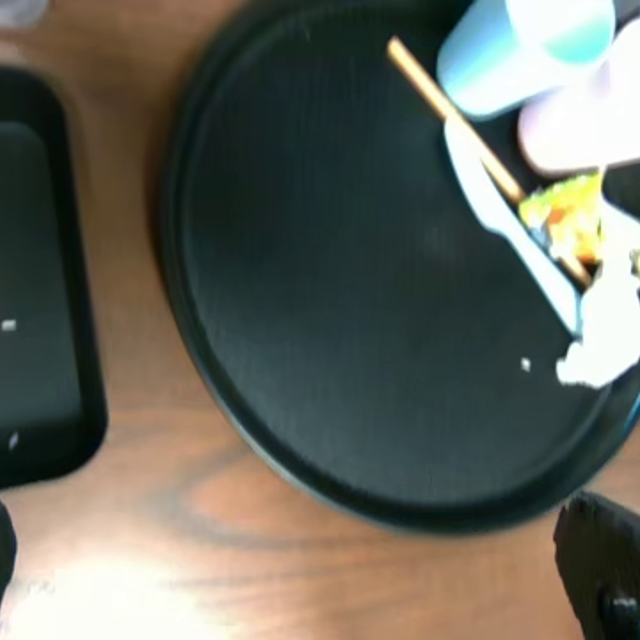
Aiming the end effector at the thin wooden stick at x=402, y=59 requires, in the camera image, a move up.
Aiming the end effector at the light-blue cup at x=525, y=45 requires, in the camera image, a move up.
From the fingertips, the distance to the shallow black tray at x=363, y=313 comes to 25.4 centimetres.
Only counting the approach direction, the light-blue cup at x=525, y=45 is forward of the fingertip plane by 27.0 centimetres.
Projected onto the approach axis, the distance from the fingertips to the thin wooden stick at x=402, y=59 comes to 33.7 centimetres.
In this image, the light-blue cup at x=525, y=45 sits on the gripper's right.
